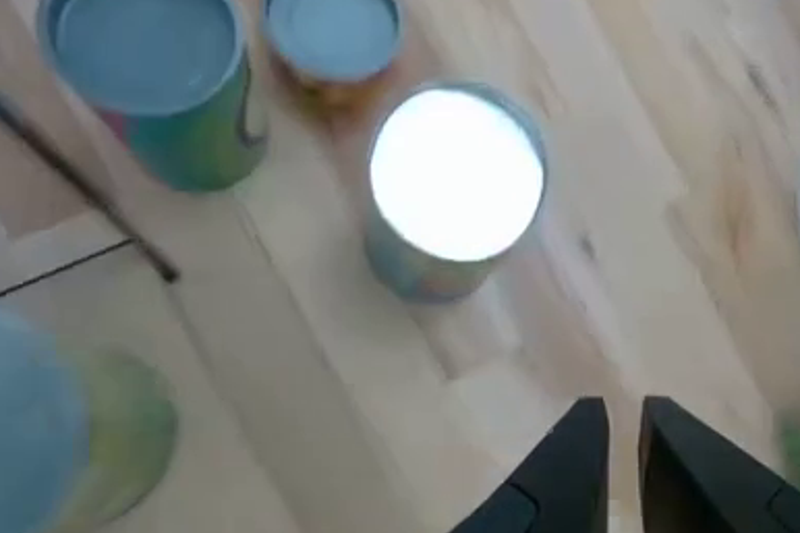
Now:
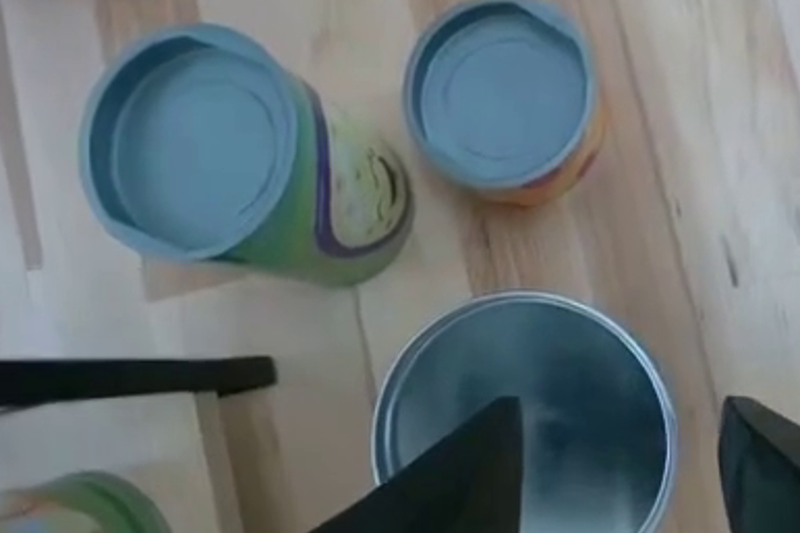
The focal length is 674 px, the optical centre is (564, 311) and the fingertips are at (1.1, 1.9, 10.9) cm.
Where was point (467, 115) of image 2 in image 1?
[308, 32]
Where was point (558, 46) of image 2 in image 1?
out of view
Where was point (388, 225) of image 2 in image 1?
[262, 129]
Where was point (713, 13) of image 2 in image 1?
out of view
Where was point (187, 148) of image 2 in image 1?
[132, 35]
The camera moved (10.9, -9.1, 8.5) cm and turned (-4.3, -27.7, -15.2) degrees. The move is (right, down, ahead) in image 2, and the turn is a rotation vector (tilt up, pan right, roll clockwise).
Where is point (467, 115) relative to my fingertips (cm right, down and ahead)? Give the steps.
Same point in image 1: (308, 32)
Lens distortion: small
With the camera's turn undone = (308, 32) rotated by (4.3, 27.7, 15.2) degrees = (727, -33)
Parallax in x = 727 - 467 = 260 px
Pixels from centre = 727 - 564 = 163 px
Depth = (focal length · move right - pixels from centre · move ahead) / parallax = (674 · 10.9 - 163 · 8.5) / 260 = (7346.6 - 1385.5) / 260 = 5961.1 / 260 = 22.9 cm
Right of the camera = (x - centre x) · depth / focal length = (467 - 564) · 22.9 / 674 = -3.3 cm
Down from the camera = (y - centre y) · depth / focal length = (115 - 311) · 22.9 / 674 = -6.7 cm
From the fingertips = (right, down, depth) - fingertips = (-3.3, -6.7, 22.9) - (1.1, 1.9, 10.9) = (-4.4, -8.6, 12.0) cm
Would closing now pinch that exact spot? no
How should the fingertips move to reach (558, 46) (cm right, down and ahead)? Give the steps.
Same point in image 1: out of view, so can't triangulate
Depth by eye ≈ 22.1 cm
Right of the camera = (x - centre x) · depth / focal length = (558 - 564) · 22.1 / 674 = -0.2 cm
Down from the camera = (y - centre y) · depth / focal length = (46 - 311) · 22.1 / 674 = -8.7 cm
From the fingertips = (right, down, depth) - fingertips = (-0.2, -8.7, 22.1) - (1.1, 1.9, 10.9) = (-1.3, -10.6, 11.2) cm
Would closing now pinch that exact spot? no
